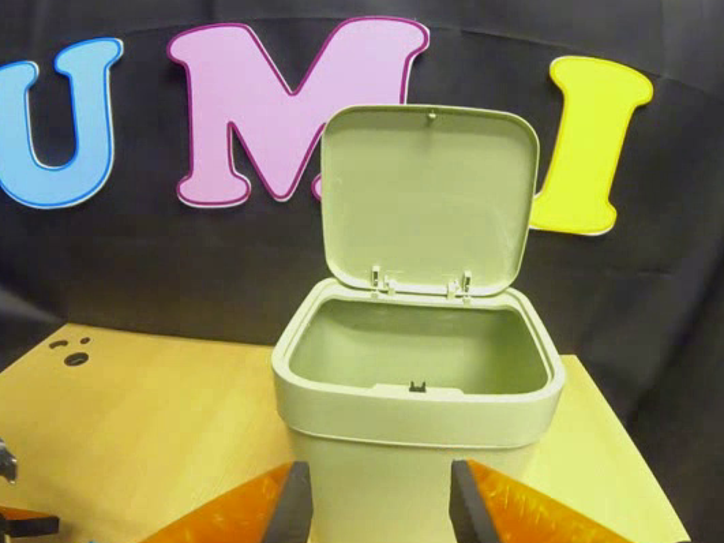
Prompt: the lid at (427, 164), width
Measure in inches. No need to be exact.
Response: 8 in

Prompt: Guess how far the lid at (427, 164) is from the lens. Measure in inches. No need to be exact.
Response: 15 in

